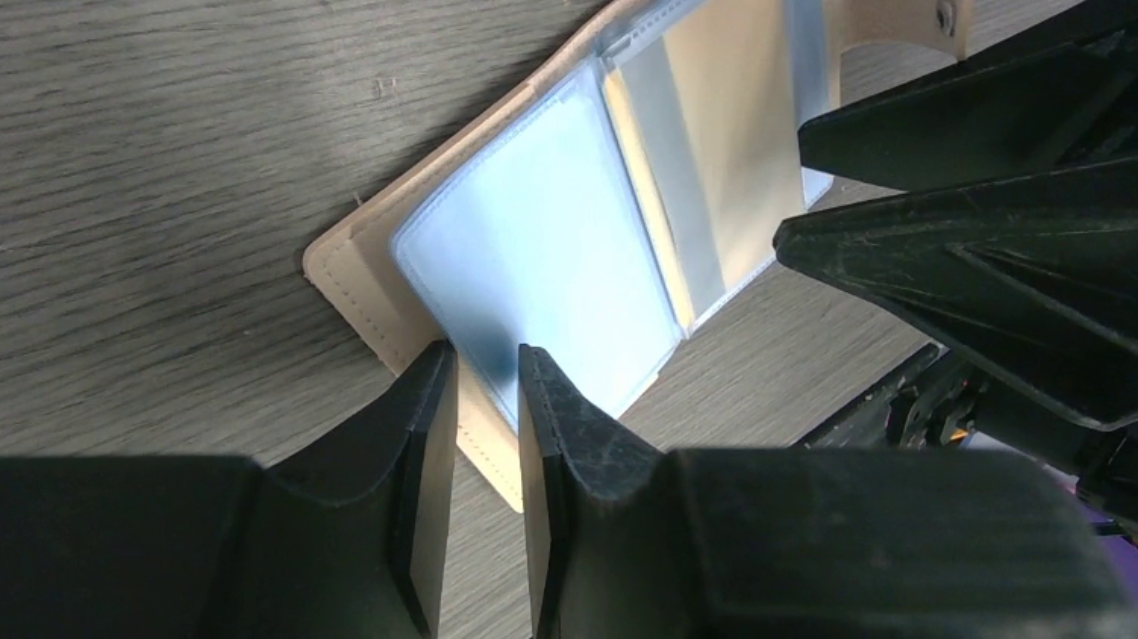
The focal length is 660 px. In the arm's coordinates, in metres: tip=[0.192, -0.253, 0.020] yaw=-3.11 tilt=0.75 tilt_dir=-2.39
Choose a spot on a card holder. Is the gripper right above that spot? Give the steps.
Card holder: at (894, 2)
Spot straight below the gripper: (477, 354)
Offset right in the picture ~ 0.123 m
Offset up in the picture ~ 0.076 m
Picture right, in the arm's axes = (cos(yaw), sin(yaw)) = (cos(-3.11), sin(-3.11)) = (-1.000, -0.032)
Picture up, in the arm's axes = (-sin(yaw), cos(yaw)) = (0.032, -1.000)
Move = offset right * picture right + offset up * picture up = 0.123 * (-1.000, -0.032) + 0.076 * (0.032, -1.000) = (-0.121, -0.080) m
New position = tip + move = (0.192, -0.253) + (-0.121, -0.080) = (0.071, -0.333) m
Distance to move = sqrt((-0.121)**2 + (-0.080)**2) = 0.145 m
Lined up (within 0.02 m)? 0.145 >= 0.02, so no
